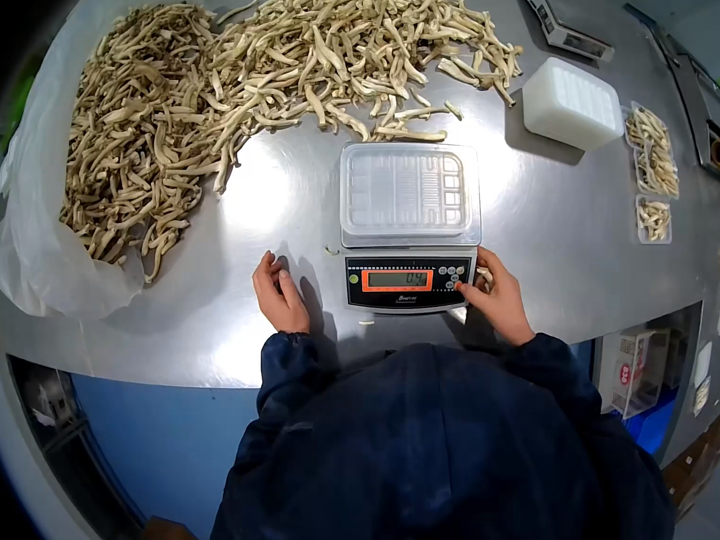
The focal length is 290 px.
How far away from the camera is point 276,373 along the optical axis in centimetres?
38.1

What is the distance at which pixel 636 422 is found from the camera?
2.923ft

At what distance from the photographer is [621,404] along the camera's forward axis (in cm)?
95.5

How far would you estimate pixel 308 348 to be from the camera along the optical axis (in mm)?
413

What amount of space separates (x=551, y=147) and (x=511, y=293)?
0.329 m

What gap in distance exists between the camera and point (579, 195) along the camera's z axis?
1.444 ft

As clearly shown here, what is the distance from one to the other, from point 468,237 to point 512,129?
27.4cm

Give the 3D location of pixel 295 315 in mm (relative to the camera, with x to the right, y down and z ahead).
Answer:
(-96, 66, 420)

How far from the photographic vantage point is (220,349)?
493mm

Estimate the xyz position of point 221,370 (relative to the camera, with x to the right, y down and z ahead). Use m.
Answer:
(-0.274, 0.185, 0.492)

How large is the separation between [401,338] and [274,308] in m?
0.210

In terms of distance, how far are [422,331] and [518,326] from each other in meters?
0.166

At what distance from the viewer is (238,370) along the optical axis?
1.645 ft

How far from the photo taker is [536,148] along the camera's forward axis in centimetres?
44.1

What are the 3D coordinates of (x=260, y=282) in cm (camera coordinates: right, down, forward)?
(-15.1, 1.7, 41.9)

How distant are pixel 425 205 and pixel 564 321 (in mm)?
361

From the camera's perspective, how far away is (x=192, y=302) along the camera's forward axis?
481mm
